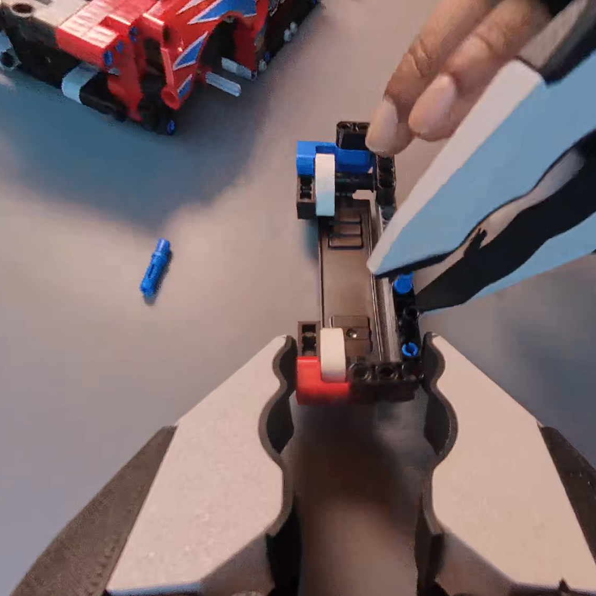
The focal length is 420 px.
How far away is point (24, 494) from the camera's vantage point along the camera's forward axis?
0.134 metres

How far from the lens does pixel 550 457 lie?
0.074 metres

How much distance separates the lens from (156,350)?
165 mm

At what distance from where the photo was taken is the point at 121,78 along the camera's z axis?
200mm

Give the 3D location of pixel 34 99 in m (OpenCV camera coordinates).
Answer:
(-0.111, -0.080, 0.225)

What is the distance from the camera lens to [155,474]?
81 millimetres

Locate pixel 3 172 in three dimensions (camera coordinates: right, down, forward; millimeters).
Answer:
(-114, -45, 202)

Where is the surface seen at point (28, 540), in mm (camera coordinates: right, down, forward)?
(-79, 74, 127)

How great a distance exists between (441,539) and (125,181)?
0.634ft

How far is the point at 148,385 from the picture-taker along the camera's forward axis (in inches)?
6.18

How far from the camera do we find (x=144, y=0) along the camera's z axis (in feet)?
0.625

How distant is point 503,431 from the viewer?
0.082 metres

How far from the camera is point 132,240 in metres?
0.191
